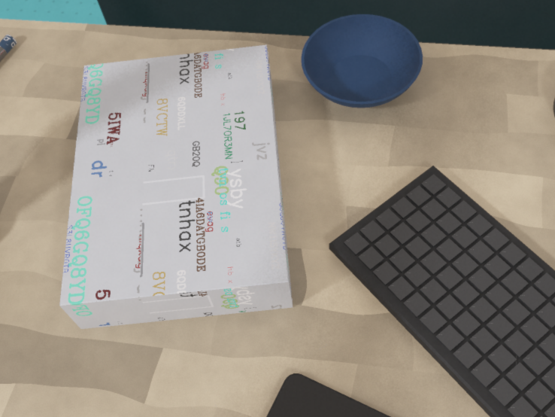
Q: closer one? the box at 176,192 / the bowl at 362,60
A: The box.
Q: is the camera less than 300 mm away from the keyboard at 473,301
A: No.
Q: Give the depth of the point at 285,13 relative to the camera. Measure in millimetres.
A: 1171 mm.
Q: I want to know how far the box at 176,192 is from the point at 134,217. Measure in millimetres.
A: 42 mm.
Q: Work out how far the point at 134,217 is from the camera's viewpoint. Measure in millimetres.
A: 586 mm.
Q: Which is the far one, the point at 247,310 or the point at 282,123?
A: The point at 282,123.
